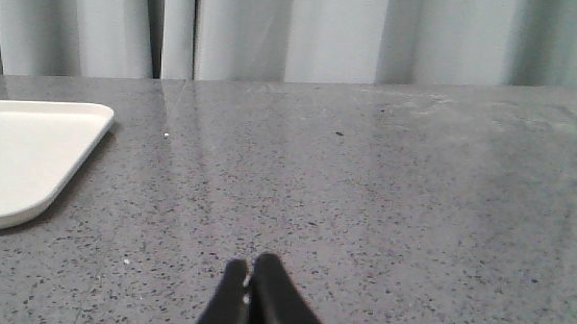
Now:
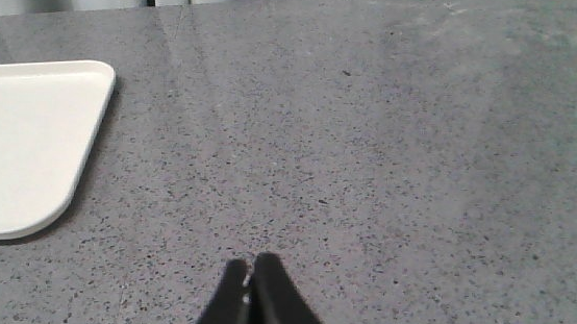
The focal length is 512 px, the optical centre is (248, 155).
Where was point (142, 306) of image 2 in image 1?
[112, 295]
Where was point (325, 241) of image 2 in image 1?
[314, 254]
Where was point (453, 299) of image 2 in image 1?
[450, 310]
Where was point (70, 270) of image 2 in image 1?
[39, 260]
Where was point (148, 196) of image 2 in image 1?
[132, 208]
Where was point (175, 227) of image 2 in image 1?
[157, 234]
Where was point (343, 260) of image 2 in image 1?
[332, 271]
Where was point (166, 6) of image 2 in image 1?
[170, 79]
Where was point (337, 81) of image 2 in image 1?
[330, 139]
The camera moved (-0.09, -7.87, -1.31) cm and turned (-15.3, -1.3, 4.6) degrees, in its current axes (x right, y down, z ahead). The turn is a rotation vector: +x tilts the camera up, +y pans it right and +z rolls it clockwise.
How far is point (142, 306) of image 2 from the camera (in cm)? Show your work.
Match in image 1: (112, 295)
Lens distortion: small
With the camera's turn undone = (112, 295) rotated by (15.3, 1.3, -4.6) degrees = (135, 164)
Disparity in y = 164 - 306 = -142 px
Pixels from centre = 164 - 155 = 9 px
Depth = (focal length * move down - pixels from centre * move ahead) / disparity = (512 * (-7.87) - 9 * (-1.31)) / (-142) = (-4029.44 - (-11.79)) / (-142) = -4017.65 / (-142) = 28.3 cm
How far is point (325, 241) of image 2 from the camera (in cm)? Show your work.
Match in image 1: (314, 254)
Lens distortion: small
With the camera's turn undone = (314, 254) rotated by (15.3, 1.3, -4.6) degrees = (327, 110)
Disparity in y = 110 - 241 = -131 px
Pixels from centre = 110 - 155 = -45 px
Depth = (focal length * move down - pixels from centre * move ahead) / disparity = (512 * (-7.87) - (-45) * (-1.31)) / (-131) = (-4029.44 - 58.95) / (-131) = -4088.39 / (-131) = 31.2 cm
